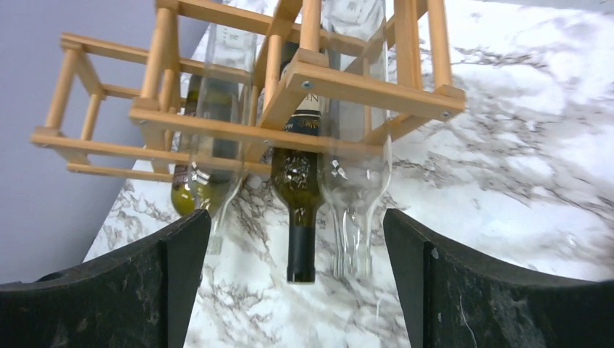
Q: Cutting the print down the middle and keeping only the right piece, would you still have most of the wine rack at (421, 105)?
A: yes
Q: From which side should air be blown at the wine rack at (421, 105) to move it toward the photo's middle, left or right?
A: right
